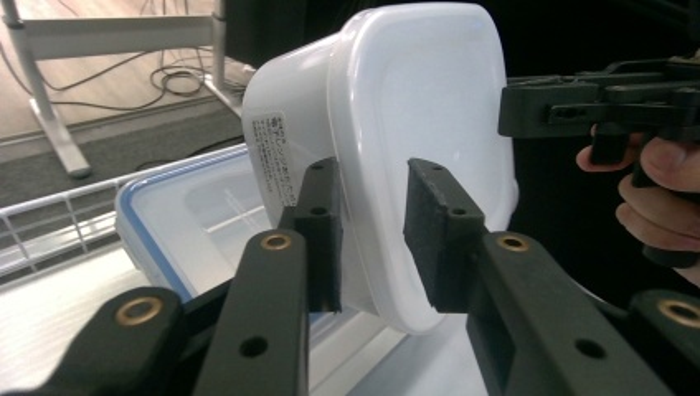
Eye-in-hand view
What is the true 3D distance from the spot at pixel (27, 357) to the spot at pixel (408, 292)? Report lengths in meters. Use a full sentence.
Going straight from the spot at pixel (27, 357) to the spot at pixel (408, 292) covers 0.195 m.
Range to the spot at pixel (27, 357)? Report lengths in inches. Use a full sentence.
The spot at pixel (27, 357) appears at a camera distance of 7.1 in.
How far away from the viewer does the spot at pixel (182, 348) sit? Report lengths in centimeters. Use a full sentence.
In camera coordinates, the spot at pixel (182, 348) has a depth of 6.1 cm.
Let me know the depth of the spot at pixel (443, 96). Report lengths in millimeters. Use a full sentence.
The spot at pixel (443, 96) sits 165 mm from the camera.
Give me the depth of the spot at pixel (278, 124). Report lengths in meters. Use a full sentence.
Measured from the camera, the spot at pixel (278, 124) is 0.152 m away.
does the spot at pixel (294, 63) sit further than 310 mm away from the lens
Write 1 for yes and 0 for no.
0
